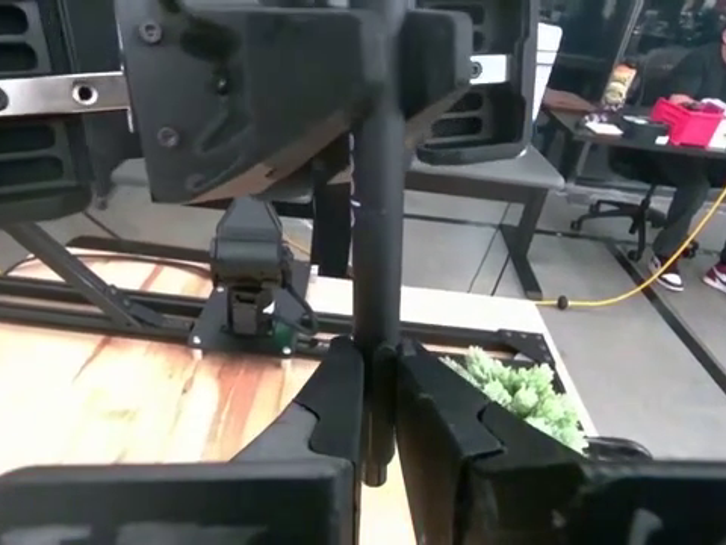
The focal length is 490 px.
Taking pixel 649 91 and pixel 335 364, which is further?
pixel 649 91

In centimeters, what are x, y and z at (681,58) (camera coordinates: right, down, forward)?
(152.8, -103.1, 242.6)

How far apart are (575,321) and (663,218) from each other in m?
1.042

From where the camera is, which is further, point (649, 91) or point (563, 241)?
point (563, 241)

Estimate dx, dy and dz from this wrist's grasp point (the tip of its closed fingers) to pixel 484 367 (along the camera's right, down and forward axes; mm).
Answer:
(98, 61, 310)

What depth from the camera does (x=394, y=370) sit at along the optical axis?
9.5 centimetres

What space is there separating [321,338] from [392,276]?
516 millimetres

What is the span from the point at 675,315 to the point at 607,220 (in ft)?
3.058

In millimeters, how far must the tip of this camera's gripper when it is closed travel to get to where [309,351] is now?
489

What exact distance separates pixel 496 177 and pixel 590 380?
1377mm

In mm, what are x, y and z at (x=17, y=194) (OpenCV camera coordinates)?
(-89, -20, 120)

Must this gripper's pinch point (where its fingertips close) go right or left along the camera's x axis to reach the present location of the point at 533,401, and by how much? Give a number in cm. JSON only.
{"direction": "right", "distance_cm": 12.8}

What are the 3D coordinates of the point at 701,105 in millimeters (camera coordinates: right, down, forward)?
(1330, -660, 1992)

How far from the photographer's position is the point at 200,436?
47.6cm

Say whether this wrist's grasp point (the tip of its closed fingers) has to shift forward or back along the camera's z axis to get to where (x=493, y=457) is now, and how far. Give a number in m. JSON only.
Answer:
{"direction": "back", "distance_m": 0.051}

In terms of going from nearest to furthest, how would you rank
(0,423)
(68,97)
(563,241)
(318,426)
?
(318,426) < (68,97) < (0,423) < (563,241)

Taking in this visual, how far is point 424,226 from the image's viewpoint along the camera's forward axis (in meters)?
2.843

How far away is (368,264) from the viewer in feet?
0.316

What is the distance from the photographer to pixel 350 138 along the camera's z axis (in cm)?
9.3

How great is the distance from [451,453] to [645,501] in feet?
0.099

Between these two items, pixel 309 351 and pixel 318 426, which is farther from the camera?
pixel 309 351

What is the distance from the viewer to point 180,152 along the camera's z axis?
95 mm

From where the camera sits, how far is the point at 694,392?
6.297 ft

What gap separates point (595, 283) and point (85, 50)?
269.6cm

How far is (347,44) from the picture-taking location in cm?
8.4

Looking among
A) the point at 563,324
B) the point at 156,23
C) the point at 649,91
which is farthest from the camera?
the point at 649,91

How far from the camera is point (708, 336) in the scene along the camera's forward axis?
7.405 ft
